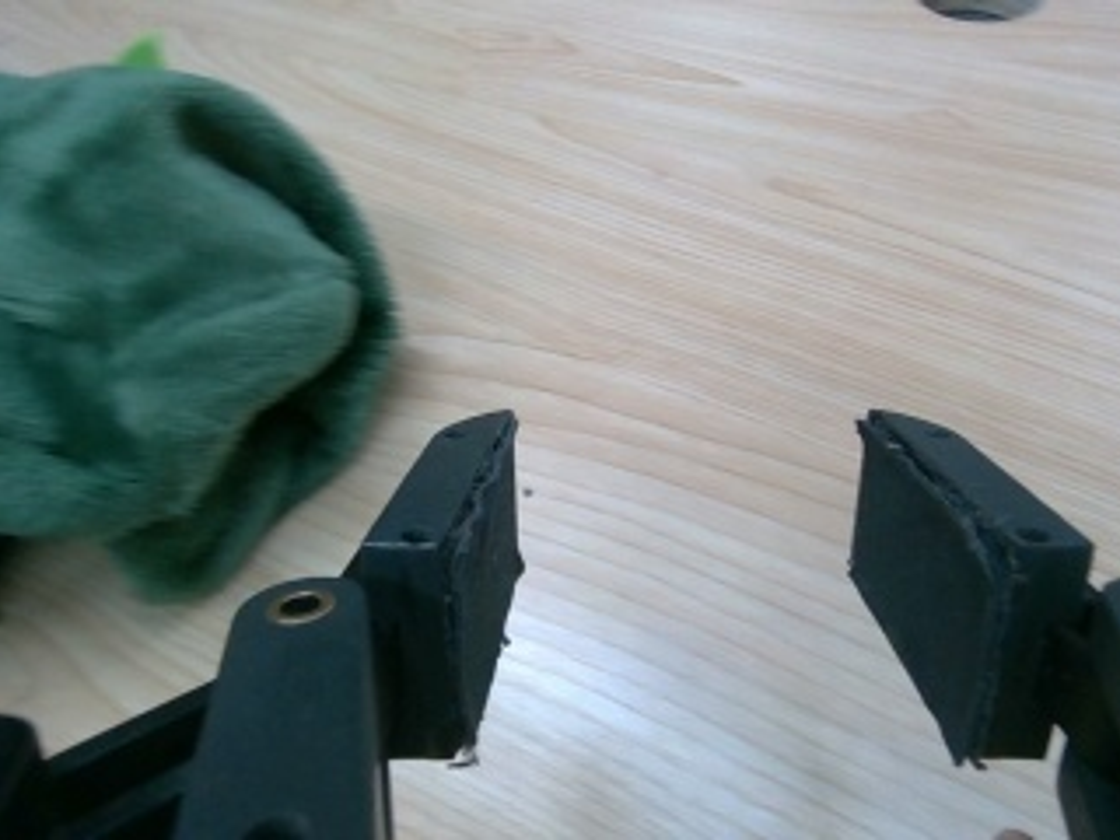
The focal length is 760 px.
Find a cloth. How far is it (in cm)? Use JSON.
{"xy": [138, 316], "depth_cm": 14.1}
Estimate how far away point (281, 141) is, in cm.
16.9
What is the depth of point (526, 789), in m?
0.139
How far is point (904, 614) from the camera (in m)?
0.090
